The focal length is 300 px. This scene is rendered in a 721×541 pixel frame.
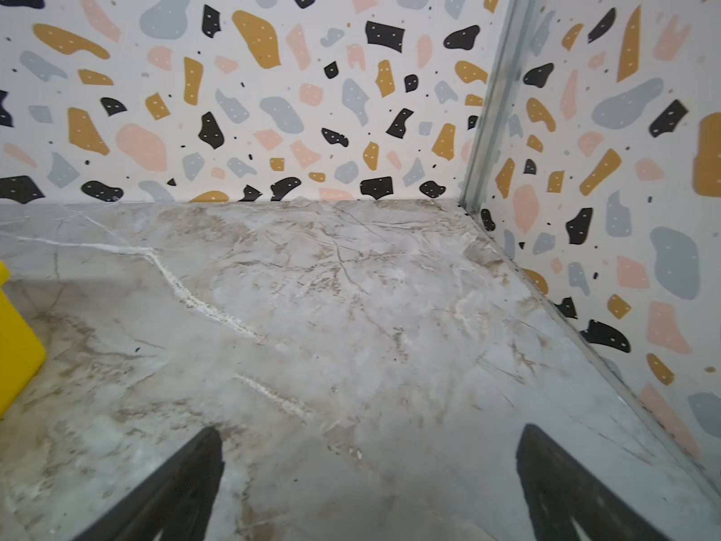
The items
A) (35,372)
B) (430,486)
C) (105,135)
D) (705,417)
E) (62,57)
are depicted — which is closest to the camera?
(430,486)

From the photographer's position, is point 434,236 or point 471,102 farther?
point 471,102

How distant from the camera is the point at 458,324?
28.4 centimetres

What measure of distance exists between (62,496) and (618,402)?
0.37 meters

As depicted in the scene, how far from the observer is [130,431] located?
0.20 meters

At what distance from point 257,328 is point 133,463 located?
0.11 m

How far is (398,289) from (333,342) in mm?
93

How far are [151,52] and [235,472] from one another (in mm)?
433

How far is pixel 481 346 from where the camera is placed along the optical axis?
26.6cm

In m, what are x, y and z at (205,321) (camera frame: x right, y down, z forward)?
(-0.134, 0.041, 0.268)

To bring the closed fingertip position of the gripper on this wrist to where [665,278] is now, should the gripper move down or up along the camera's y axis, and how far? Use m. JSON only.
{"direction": "up", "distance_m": 0.043}

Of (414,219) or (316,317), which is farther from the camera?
(414,219)

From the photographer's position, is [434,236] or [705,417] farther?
[434,236]

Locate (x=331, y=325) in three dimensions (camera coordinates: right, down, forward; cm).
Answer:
(-2.6, 4.6, 27.3)

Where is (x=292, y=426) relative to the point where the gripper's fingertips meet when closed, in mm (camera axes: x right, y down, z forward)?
(-47, 48, 110)

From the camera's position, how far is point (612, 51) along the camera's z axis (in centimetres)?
30.0

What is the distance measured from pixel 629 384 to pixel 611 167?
210 millimetres

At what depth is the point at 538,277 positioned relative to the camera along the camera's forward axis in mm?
410

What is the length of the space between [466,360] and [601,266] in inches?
8.00

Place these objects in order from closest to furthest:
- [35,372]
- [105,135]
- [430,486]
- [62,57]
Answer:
[430,486]
[35,372]
[62,57]
[105,135]

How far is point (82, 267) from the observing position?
31.1 cm

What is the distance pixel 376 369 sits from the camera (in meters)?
0.24

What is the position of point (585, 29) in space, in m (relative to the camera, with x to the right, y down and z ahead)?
(0.251, -0.251, 0.326)

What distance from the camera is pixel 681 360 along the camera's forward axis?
25.6 cm

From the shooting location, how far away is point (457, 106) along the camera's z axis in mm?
456

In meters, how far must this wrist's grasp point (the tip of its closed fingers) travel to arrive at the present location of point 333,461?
0.12

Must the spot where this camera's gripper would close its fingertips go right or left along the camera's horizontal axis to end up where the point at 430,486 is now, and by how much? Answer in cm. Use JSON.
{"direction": "right", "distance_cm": 4.0}
